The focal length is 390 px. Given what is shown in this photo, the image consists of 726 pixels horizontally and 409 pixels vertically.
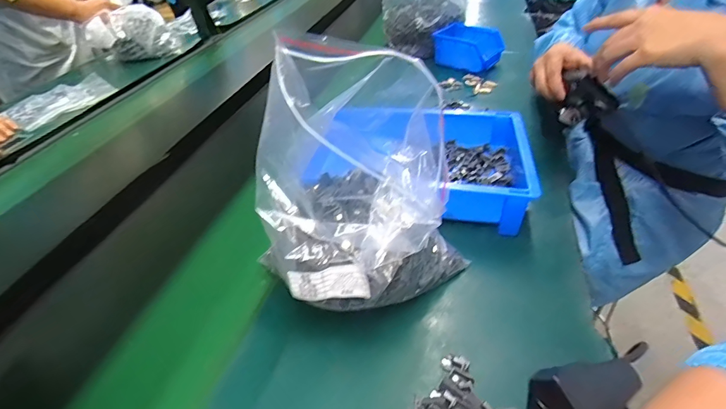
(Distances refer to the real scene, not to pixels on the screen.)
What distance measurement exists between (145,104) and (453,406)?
1.463 m

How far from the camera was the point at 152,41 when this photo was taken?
3.937 ft

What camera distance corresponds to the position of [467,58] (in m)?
0.905

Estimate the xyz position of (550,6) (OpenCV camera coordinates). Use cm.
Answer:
(98.6, -103.9, 206.4)

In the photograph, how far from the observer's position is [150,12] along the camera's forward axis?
123.1cm

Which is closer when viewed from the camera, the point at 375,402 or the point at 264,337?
the point at 375,402

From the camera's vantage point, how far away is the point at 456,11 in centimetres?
99.1

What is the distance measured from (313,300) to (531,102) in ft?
2.316

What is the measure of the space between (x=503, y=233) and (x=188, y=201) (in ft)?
1.634

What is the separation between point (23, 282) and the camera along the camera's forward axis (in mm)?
535

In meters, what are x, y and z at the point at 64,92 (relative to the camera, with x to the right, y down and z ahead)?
(-0.775, -0.290, 1.020)

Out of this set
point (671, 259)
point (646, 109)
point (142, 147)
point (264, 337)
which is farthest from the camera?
point (142, 147)

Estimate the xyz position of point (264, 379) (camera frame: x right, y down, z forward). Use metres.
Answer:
(-0.091, 0.162, 0.363)

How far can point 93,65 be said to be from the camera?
1447mm

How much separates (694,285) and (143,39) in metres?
1.920

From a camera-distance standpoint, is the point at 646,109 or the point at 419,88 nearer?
the point at 419,88

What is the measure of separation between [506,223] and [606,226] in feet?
1.057

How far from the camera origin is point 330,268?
1.128 ft

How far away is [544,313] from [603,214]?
36.4cm

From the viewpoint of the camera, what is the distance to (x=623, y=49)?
1.429 ft

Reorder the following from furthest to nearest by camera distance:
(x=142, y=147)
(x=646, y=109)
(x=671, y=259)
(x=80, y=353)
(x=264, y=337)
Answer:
(x=142, y=147)
(x=671, y=259)
(x=646, y=109)
(x=80, y=353)
(x=264, y=337)

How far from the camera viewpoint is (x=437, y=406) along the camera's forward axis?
0.337 meters
